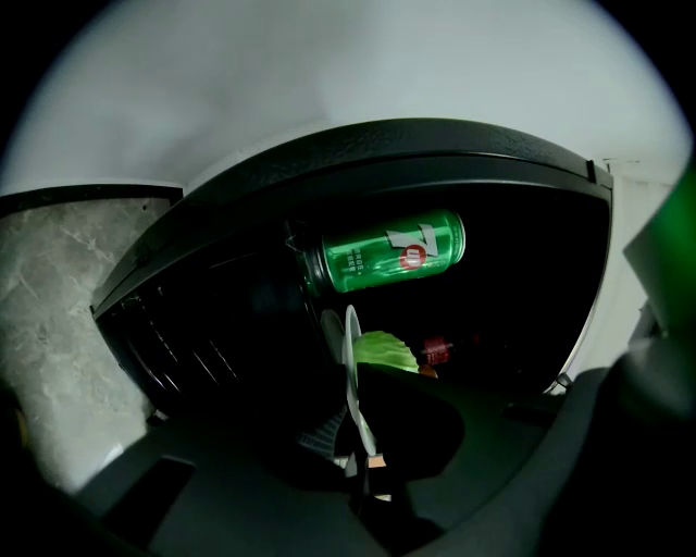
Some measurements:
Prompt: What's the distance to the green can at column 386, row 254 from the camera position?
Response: 10.7 cm

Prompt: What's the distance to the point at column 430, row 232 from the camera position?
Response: 10.4 cm

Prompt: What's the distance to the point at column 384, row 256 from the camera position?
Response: 10.7 cm

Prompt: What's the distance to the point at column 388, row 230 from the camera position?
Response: 10.5 cm

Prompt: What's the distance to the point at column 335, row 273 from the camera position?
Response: 11.2 cm

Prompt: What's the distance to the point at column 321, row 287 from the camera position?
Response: 11.8 cm

